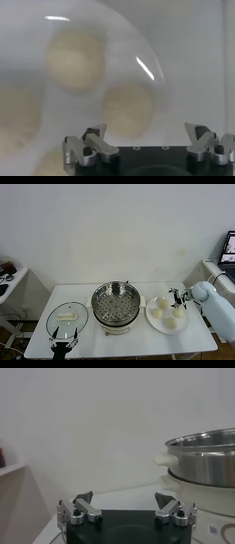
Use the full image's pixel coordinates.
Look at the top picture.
will need to grip the buns near (126,109), how wide is it
Answer in a sentence.
That'd be about 8.4 cm.

What depth does the camera see the buns near (126,109) at? Answer in a sentence.
It's roughly 30.9 cm from the lens.

